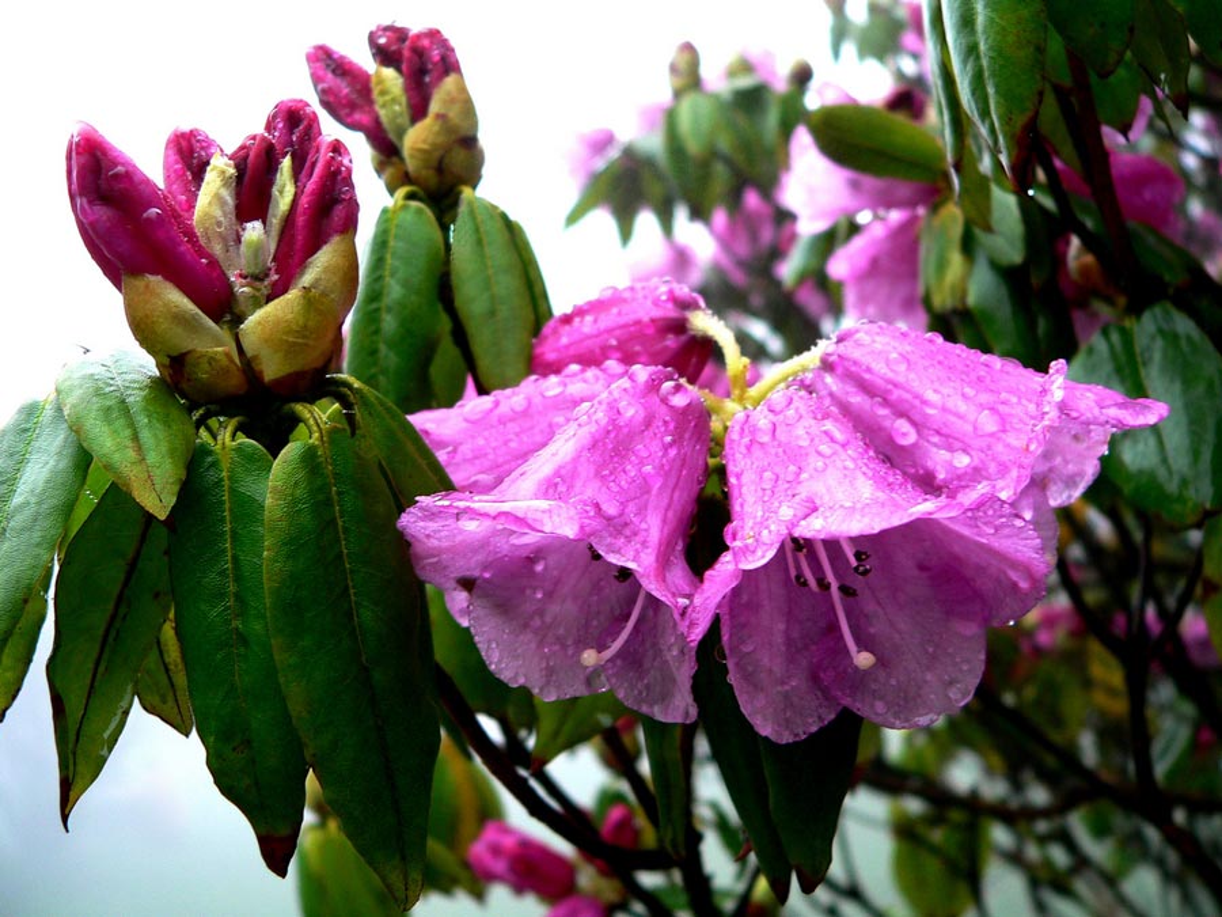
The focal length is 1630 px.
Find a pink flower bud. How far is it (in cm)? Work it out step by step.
Pixel: (137, 224)
Edges: (68, 143), (223, 314)
Size in pixels = √((223 - 68)² + (314 - 143)²) = 231 px
Actual size ≈ 2.9 cm
Depth = focal length · actual size / size in pixels = 1630 · 2.9 / 231 = 20.5 cm
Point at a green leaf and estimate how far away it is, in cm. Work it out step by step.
Pixel: (235, 641)
Edges: (202, 442), (276, 874)
Size in pixels = √((276 - 202)² + (874 - 442)²) = 438 px
Actual size ≈ 5.4 cm
Depth = focal length · actual size / size in pixels = 1630 · 5.4 / 438 = 20.1 cm
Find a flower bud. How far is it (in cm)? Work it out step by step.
Pixel: (228, 252)
Edges: (84, 127), (337, 349)
Size in pixels = √((337 - 84)² + (349 - 127)²) = 337 px
Actual size ≈ 4.4 cm
Depth = focal length · actual size / size in pixels = 1630 · 4.4 / 337 = 21.3 cm
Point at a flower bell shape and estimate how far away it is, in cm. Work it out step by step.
Pixel: (856, 575)
Edges: (728, 488), (983, 656)
Size in pixels = √((983 - 728)² + (656 - 488)²) = 305 px
Actual size ≈ 4.0 cm
Depth = focal length · actual size / size in pixels = 1630 · 4.0 / 305 = 21.4 cm
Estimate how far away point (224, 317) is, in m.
0.216
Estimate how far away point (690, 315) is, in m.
0.251
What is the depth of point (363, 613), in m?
0.202
